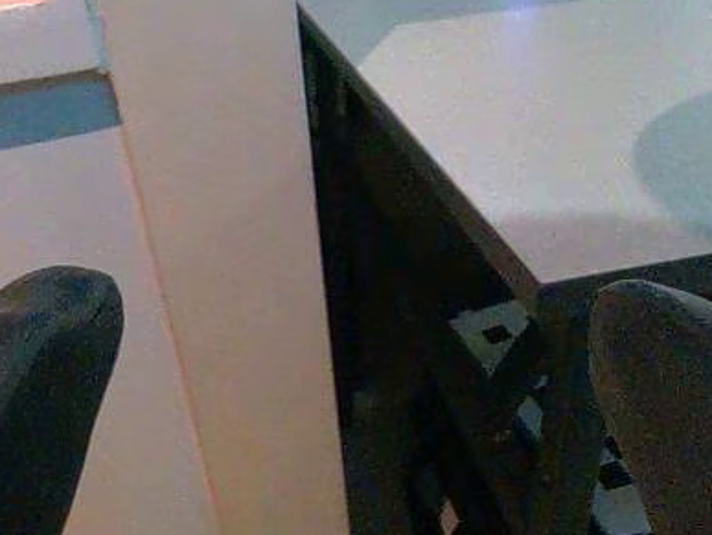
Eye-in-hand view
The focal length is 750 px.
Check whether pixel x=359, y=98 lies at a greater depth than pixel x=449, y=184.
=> yes
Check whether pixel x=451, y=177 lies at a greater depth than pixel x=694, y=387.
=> yes
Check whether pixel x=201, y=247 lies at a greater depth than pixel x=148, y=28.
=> yes
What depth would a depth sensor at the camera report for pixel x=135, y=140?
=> The camera is 14.0 in from pixel x=135, y=140.
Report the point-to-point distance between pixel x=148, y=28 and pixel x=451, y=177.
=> roughly 6.0 in
